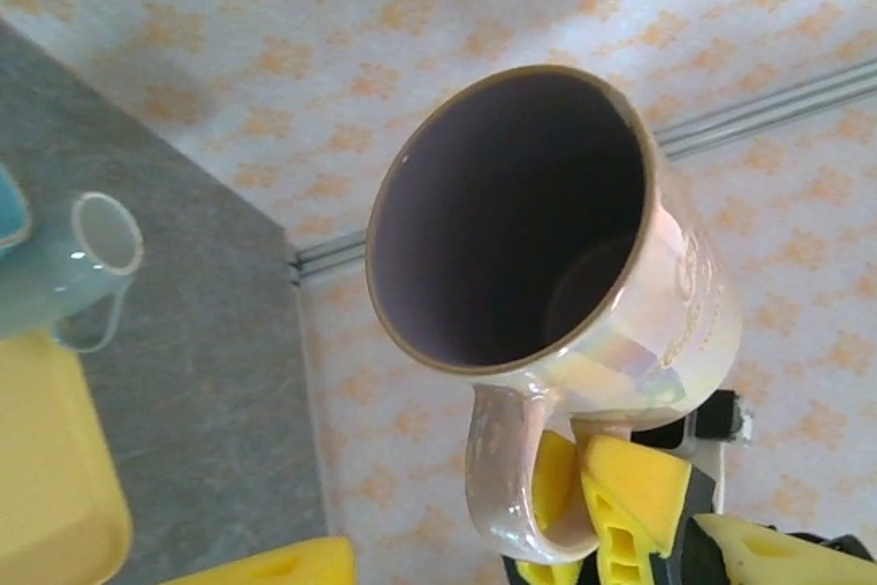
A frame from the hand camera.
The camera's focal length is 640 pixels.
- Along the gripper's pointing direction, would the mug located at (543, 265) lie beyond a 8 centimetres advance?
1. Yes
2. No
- 1
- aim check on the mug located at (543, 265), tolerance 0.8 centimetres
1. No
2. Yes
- 1
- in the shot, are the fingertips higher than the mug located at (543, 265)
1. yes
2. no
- 2
